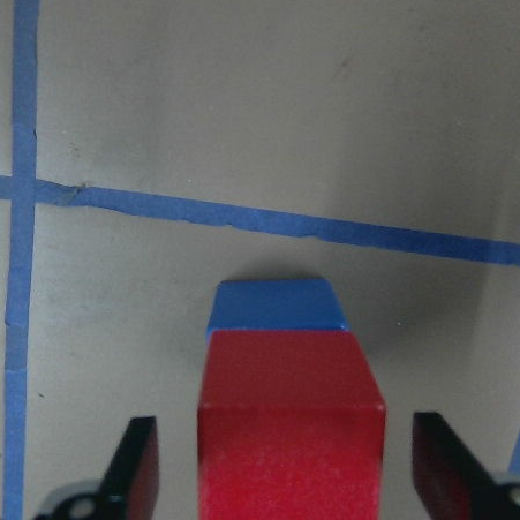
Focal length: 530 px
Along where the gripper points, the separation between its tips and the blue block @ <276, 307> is 4.4 cm.
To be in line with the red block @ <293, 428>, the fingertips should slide 0.1 cm to the right.
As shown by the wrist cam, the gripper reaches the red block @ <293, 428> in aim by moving up.
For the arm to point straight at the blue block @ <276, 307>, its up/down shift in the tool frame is 3.1 cm up.
